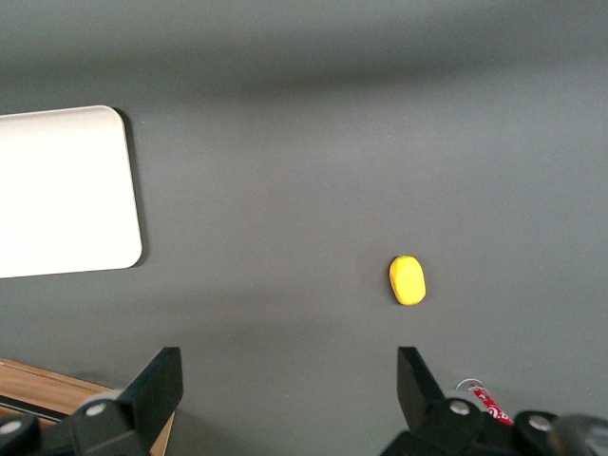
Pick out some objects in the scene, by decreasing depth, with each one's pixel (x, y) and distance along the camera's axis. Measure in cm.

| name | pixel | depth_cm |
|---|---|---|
| white rectangular tray | [67, 202] | 60.4 |
| wooden box | [57, 392] | 59.9 |
| yellow oval object | [407, 278] | 56.6 |

